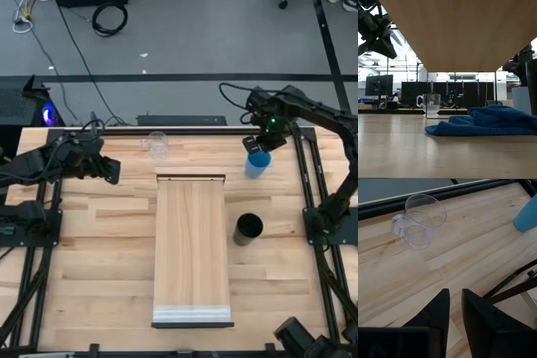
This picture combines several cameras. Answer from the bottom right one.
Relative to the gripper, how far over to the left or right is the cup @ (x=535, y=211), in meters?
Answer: 0.235 m right
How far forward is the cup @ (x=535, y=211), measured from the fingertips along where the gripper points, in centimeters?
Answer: about 35.2 cm
